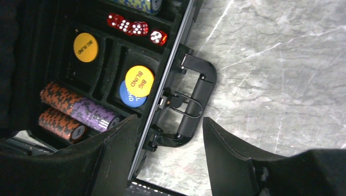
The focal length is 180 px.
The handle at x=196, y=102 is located 4.0 in from the end effector's fingertips.
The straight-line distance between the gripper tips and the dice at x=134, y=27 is 6.4 in.
